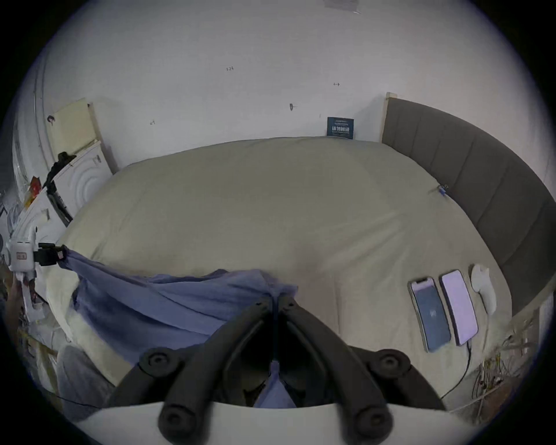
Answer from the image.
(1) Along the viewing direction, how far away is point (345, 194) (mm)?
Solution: 418 mm
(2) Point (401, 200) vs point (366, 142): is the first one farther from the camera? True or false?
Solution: false
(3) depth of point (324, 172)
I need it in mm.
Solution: 516 mm
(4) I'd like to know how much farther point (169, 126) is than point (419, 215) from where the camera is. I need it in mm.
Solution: 522 mm
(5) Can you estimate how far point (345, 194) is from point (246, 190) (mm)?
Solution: 279 mm
